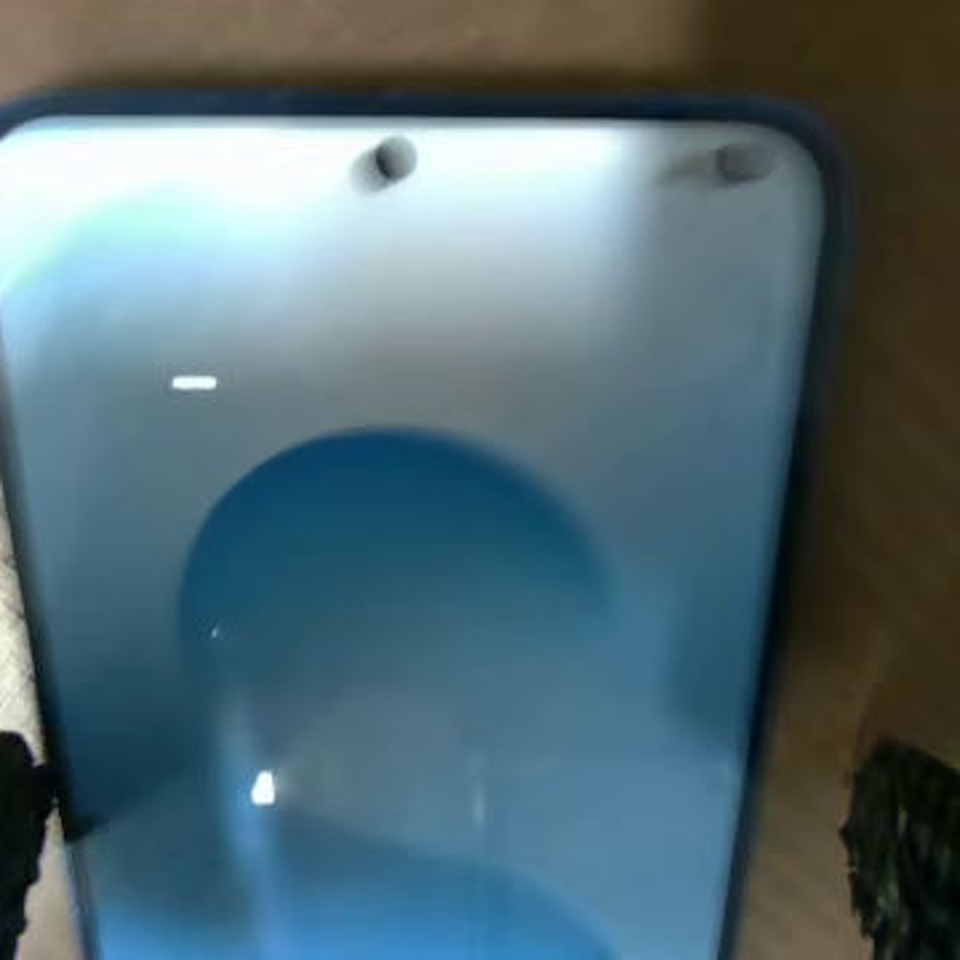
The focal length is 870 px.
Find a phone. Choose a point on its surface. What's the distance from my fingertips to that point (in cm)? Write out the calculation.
Where the fingertips would meet: at (448, 787), depth ≈ 9.5 cm
Phone: at (406, 334), depth ≈ 8.3 cm
Forward = object depth - fingertip depth = 8.3 - 9.5 = -1.2 cm
Right of the fingertips ≈ -0.4 cm
Down from the fingertips ≈ -4.8 cm
Straight-line distance = sqrt(forward^2 + right^2 + down^2) = sqrt((-1.2)^2 + (-0.4)^2 + (-4.8)^2) = 5.0 cm
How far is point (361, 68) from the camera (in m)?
0.078
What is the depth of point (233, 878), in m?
0.102
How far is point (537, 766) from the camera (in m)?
0.097
